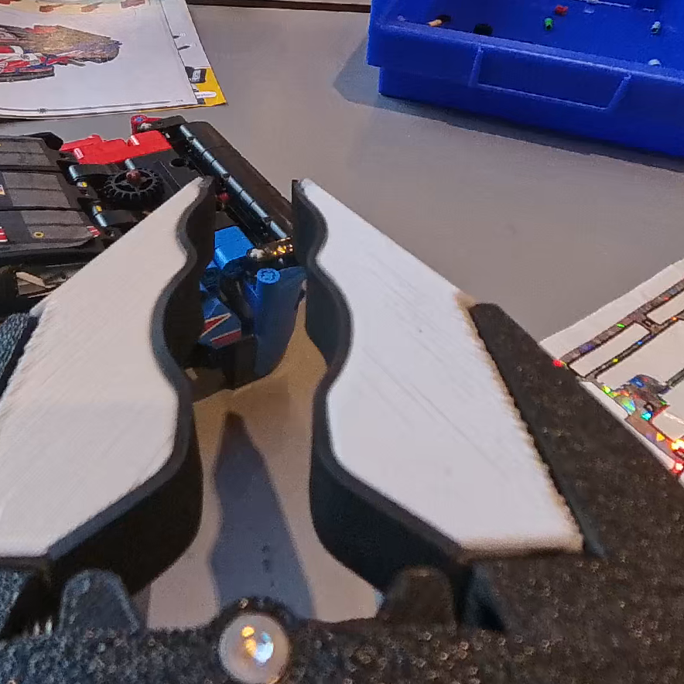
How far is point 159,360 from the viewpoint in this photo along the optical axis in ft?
0.277

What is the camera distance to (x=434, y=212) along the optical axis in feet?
1.025

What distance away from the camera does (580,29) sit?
0.501 meters

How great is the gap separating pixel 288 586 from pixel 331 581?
0.040 ft

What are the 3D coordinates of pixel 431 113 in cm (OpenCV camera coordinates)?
(5.3, -14.6, 38.2)

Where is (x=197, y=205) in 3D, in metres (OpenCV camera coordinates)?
(-0.029, -0.028, 0.117)

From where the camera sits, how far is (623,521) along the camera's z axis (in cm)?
7.4

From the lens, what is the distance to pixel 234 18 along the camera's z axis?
454 millimetres

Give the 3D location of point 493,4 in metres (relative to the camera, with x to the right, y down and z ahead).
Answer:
(0.127, -0.295, 0.519)

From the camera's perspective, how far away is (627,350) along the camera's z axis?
0.265 m

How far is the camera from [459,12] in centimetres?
49.9

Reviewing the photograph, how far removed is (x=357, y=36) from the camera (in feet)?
1.483

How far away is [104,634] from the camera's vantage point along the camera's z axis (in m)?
0.055
